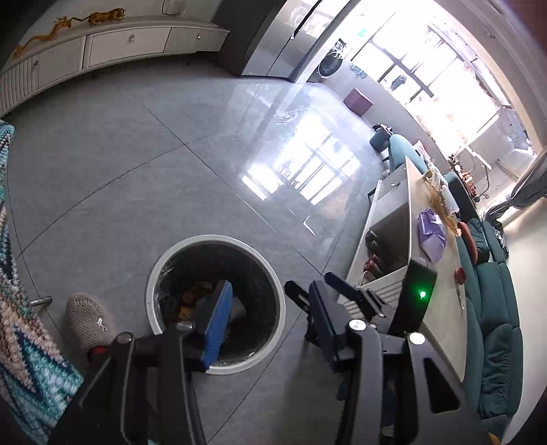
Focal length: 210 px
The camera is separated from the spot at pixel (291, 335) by 62 cm.
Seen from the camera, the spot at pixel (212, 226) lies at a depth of 68 cm.
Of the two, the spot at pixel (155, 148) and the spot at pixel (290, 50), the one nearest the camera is the spot at pixel (155, 148).
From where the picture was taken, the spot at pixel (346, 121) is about 220 cm away.
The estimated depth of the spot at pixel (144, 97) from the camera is 83 cm.
